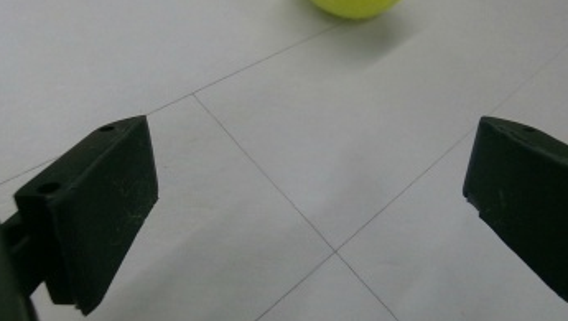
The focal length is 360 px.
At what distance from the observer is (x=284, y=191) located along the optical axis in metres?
0.138

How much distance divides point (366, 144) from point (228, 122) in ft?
0.198

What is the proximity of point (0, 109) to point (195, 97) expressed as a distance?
0.076 meters

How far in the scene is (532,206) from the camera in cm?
7.5

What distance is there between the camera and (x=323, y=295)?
119 mm

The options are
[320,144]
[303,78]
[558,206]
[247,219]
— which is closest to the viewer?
[558,206]

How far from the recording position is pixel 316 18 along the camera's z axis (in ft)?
0.658

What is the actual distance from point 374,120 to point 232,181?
72 mm

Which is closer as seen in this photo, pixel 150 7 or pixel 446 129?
pixel 446 129

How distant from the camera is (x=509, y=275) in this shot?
13.1 centimetres

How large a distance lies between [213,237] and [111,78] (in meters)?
0.089

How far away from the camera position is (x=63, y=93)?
151 millimetres

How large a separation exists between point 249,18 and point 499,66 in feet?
0.466

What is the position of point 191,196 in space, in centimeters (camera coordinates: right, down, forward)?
(-3.4, 1.3, 13.2)

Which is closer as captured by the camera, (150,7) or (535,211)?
(535,211)

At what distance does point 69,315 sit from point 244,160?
7.7cm

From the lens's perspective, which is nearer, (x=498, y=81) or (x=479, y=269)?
(x=479, y=269)

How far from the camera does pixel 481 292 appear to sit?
0.127 meters

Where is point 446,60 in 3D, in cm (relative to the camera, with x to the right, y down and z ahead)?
(9.0, -5.5, 19.6)

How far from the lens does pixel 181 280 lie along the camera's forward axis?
0.116 meters

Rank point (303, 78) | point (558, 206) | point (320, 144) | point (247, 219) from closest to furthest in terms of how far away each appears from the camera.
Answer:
1. point (558, 206)
2. point (247, 219)
3. point (320, 144)
4. point (303, 78)

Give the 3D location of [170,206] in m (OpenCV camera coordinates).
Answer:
(-0.041, 0.017, 0.129)

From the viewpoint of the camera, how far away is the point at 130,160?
84 millimetres
